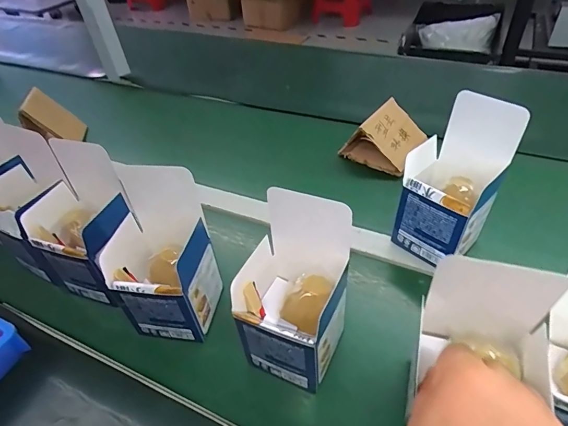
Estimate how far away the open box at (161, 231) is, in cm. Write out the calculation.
Opposite edges: (162, 165), (162, 337)
True span ≈ 19.3 cm
Span in pixels = 337 - 165 = 172 px
Focal length ≈ 390 px
Distance = focal length * true span / span in pixels = 390 * 19.3 / 172 = 43.8 cm
